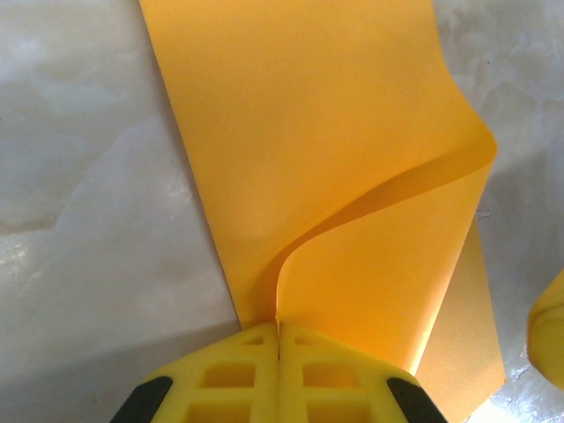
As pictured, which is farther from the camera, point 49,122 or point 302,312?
point 302,312

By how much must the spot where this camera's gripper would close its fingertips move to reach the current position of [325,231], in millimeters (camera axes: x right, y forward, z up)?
(13, 6, 29)

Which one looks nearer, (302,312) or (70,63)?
(70,63)

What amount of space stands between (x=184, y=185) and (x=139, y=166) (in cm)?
1.1

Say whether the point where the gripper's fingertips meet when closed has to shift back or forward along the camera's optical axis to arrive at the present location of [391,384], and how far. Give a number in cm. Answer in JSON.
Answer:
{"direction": "back", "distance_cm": 3.2}

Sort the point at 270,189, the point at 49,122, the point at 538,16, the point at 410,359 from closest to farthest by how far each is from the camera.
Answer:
1. the point at 49,122
2. the point at 270,189
3. the point at 410,359
4. the point at 538,16

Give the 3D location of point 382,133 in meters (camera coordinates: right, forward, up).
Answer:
(0.033, 0.108, 0.025)

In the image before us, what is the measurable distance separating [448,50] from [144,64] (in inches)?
4.09

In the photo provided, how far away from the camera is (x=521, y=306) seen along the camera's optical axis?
0.488 ft

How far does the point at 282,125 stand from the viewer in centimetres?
9.3

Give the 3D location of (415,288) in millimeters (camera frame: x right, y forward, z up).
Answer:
(46, 113, -24)

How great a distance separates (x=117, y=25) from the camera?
75mm

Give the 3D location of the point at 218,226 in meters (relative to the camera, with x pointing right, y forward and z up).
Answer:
(-0.014, 0.087, -0.003)

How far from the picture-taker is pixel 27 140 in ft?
0.227

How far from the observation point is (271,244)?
0.093 meters

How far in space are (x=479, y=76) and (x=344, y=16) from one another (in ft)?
0.212

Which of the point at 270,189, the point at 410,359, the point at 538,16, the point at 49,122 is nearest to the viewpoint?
the point at 49,122

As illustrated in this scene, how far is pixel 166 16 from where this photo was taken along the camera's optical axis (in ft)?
0.261

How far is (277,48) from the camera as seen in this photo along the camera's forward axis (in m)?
0.092

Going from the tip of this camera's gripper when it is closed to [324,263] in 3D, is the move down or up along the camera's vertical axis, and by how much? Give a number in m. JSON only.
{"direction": "up", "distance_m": 0.020}

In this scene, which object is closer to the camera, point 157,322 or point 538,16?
point 157,322

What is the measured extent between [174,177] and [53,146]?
0.025m

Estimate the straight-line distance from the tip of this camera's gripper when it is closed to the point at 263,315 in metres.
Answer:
0.008

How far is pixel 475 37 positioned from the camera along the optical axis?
0.128m

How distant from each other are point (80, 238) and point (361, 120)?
0.268 feet

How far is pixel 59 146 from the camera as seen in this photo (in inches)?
2.82

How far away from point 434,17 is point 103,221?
123 mm
